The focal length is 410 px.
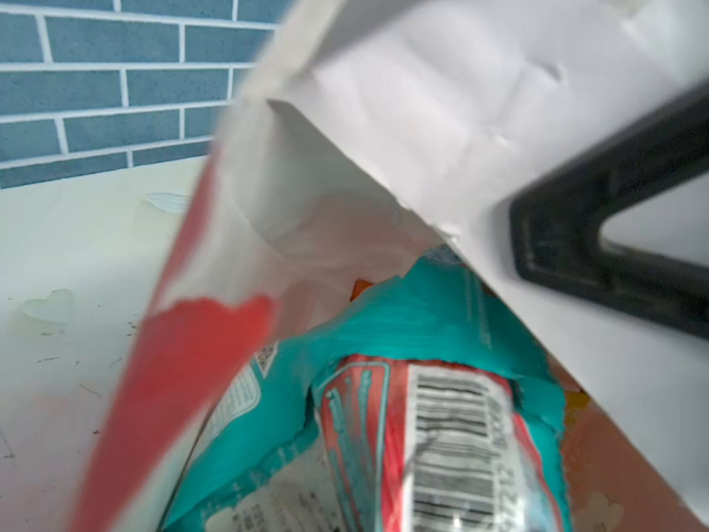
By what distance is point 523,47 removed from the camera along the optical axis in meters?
0.066

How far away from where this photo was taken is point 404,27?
6.9cm

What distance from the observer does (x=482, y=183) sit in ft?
0.243

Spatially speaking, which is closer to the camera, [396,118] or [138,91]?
[396,118]

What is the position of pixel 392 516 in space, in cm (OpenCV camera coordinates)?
(0.6, 3.5, 5.9)

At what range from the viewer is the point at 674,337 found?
0.060 metres

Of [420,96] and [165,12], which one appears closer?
[420,96]

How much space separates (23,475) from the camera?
229mm

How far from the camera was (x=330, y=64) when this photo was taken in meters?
0.074

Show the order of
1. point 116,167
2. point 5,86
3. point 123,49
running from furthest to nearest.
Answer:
point 116,167
point 123,49
point 5,86

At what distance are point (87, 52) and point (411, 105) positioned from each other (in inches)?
17.31

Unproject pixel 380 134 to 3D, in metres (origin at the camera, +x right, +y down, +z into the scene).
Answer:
(0.005, -0.021, 0.076)

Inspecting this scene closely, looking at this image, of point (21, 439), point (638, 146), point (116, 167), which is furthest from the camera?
point (116, 167)

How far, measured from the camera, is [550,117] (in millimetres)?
67

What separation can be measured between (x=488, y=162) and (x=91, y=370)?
0.304 meters

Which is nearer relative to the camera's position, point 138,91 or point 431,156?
point 431,156

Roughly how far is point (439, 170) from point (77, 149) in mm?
469

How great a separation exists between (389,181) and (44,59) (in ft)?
1.422

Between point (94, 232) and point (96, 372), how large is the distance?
142 mm

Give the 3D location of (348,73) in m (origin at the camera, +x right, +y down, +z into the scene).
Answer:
(-0.001, -0.030, 0.074)

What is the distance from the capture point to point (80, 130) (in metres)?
0.427

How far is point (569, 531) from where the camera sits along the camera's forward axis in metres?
0.064

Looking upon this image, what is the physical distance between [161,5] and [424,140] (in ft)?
1.494
